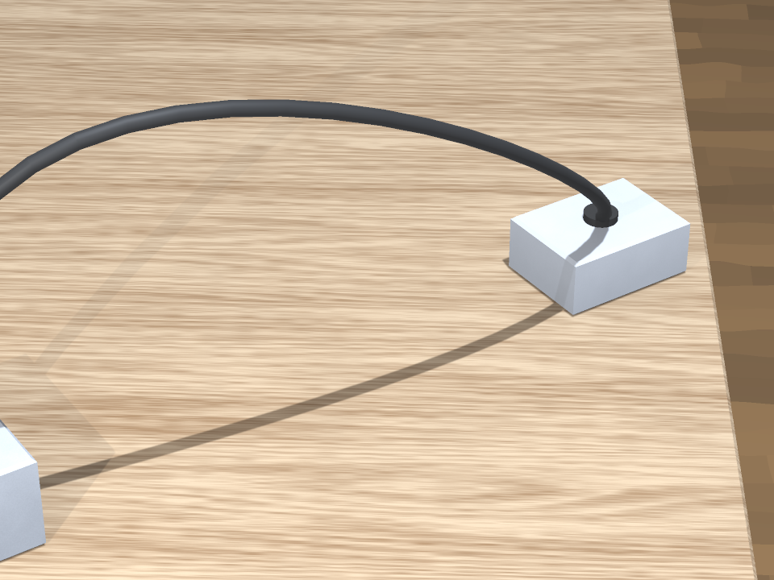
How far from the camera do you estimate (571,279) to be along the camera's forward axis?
130.1 cm

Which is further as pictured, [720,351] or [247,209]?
[247,209]

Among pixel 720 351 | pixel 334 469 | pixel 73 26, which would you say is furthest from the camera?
pixel 73 26

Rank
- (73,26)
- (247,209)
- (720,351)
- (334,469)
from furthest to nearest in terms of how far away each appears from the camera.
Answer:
(73,26)
(247,209)
(720,351)
(334,469)

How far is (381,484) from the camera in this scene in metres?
1.18

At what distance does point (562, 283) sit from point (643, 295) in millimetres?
56

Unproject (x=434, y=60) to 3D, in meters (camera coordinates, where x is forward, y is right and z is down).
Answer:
(1.585, 0.034, -0.165)

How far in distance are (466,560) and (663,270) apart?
28.8cm

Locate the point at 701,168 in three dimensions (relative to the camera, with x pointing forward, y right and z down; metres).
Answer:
(2.909, 0.414, -0.160)

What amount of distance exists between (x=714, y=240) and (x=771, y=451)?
43.0 cm

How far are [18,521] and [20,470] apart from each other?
0.03 m

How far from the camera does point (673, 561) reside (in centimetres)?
112.8

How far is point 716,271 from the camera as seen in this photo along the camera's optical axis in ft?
8.86

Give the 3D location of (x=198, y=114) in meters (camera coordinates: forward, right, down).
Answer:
(1.031, -0.088, -0.082)

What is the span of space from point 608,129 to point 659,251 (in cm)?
19.3

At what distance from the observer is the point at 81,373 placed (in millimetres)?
1265

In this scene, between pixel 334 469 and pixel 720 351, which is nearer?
pixel 334 469

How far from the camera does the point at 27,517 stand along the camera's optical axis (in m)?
1.12

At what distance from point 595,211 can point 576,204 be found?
20 millimetres

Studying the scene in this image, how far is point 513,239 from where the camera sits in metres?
1.34

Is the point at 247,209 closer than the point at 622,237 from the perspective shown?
No

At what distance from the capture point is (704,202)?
2837 millimetres

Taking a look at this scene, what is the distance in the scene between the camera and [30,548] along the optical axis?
3.718ft
